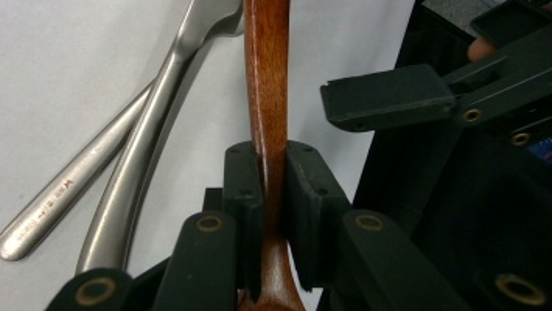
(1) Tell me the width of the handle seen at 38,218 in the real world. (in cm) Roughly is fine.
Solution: 1 cm
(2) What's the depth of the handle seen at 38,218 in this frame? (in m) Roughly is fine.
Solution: 0.13 m
